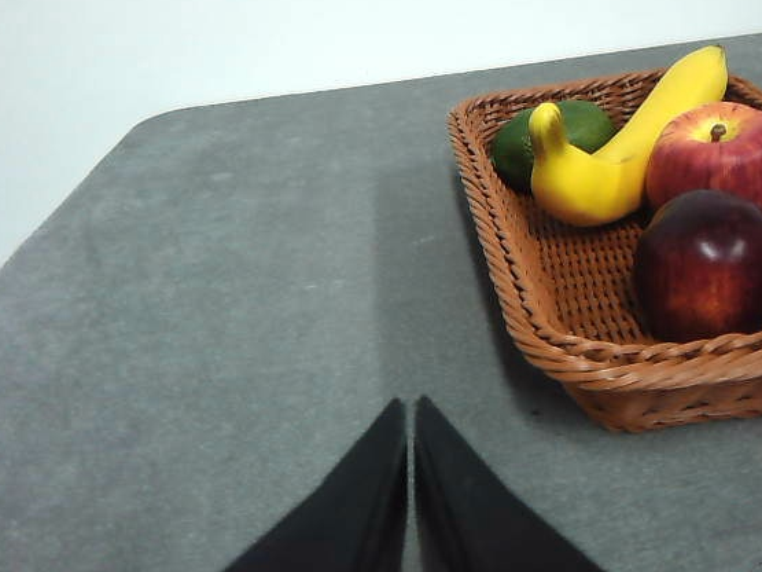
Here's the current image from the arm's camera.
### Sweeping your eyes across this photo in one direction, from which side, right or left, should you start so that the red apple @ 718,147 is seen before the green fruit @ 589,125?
right

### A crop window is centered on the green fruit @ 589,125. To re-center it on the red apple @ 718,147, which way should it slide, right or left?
right

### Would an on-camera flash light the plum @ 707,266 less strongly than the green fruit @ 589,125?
no

